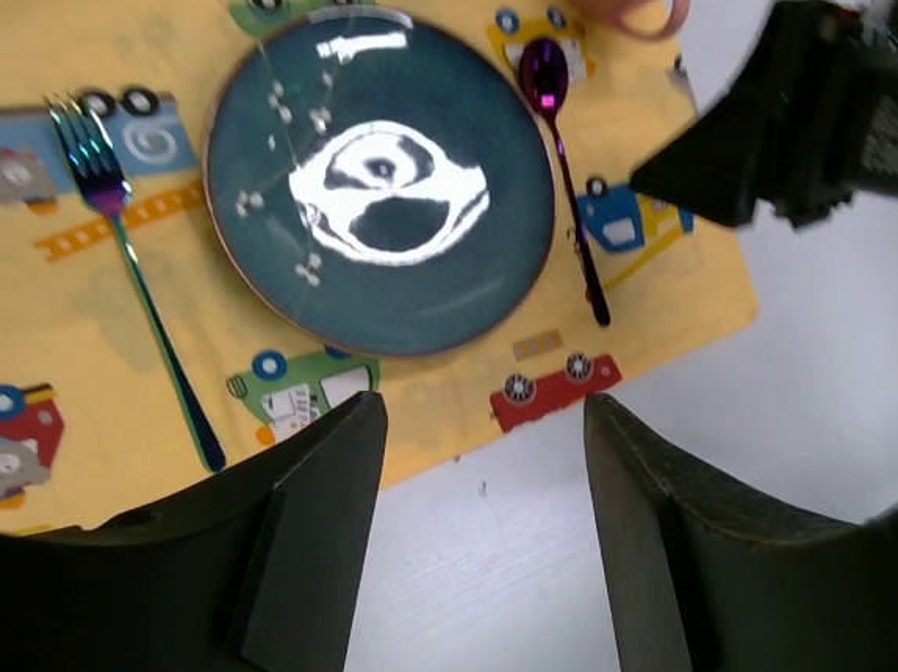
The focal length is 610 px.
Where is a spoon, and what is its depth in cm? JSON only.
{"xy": [543, 71], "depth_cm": 42.7}
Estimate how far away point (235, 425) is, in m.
0.344
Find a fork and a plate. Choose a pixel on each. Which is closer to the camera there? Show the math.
Fork: at (85, 141), depth: about 32.2 cm
Plate: at (380, 194), depth: about 38.1 cm
Comparison: 32.2 < 38.1
Closer: fork
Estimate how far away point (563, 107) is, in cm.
44.8
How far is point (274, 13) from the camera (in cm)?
36.9
